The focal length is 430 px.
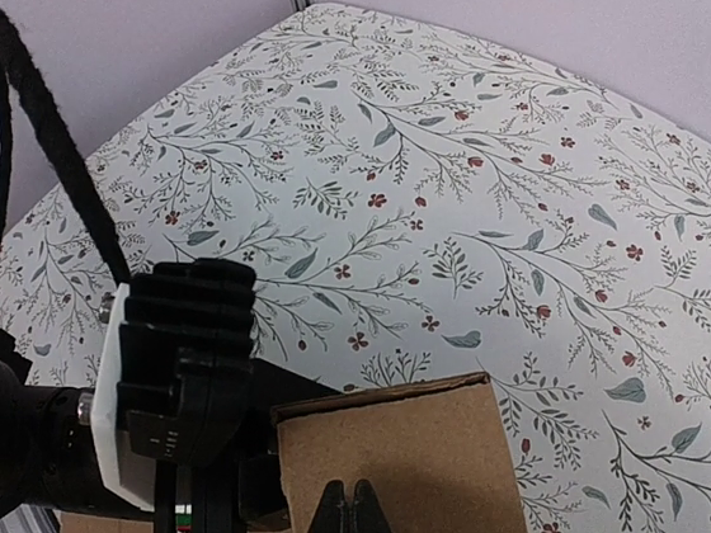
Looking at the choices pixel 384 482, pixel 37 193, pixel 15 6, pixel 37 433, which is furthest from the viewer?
pixel 37 193

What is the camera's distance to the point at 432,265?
34.2cm

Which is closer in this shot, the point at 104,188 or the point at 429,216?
the point at 429,216

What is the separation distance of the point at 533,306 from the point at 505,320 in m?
0.03

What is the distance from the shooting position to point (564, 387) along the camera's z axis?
272 millimetres

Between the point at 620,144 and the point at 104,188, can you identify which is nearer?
the point at 620,144

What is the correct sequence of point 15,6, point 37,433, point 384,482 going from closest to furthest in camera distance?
1. point 384,482
2. point 37,433
3. point 15,6

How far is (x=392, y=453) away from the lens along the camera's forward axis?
0.10 m

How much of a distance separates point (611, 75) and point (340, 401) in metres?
0.53

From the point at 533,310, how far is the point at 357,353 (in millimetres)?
137

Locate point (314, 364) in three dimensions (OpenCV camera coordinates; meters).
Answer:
(-0.030, 0.072, 0.309)

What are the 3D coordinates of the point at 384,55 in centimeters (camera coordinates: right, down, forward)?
(3.9, -28.1, 53.0)

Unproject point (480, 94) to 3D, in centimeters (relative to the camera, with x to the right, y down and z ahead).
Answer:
(14.4, -19.8, 45.8)

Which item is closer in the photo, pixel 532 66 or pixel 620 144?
pixel 620 144

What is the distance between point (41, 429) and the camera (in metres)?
0.13

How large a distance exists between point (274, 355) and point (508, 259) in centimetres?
19.9

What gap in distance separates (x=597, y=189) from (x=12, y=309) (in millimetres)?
628

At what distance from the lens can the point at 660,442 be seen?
0.775 ft

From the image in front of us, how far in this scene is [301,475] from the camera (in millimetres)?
99

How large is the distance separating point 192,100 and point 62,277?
293 millimetres

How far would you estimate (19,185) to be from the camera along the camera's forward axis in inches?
18.96

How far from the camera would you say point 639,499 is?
8.62 inches

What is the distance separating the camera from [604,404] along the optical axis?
26.0 cm
